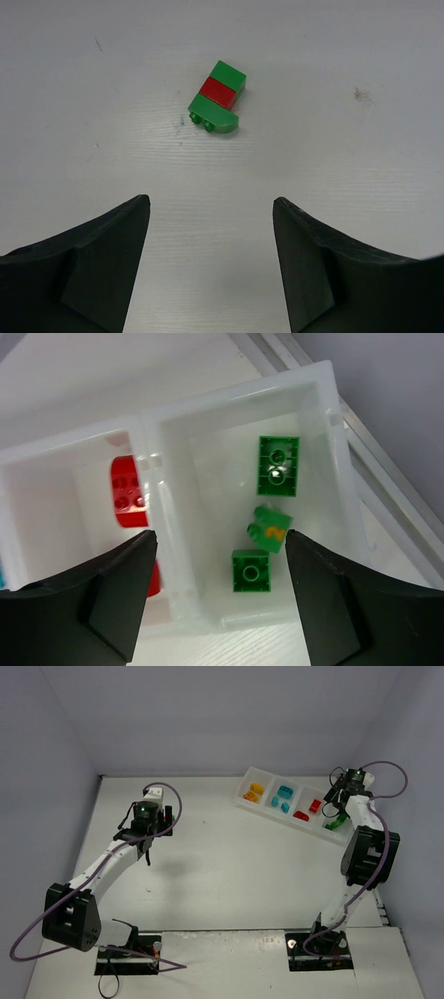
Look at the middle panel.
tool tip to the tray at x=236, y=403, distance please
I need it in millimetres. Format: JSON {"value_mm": 82}
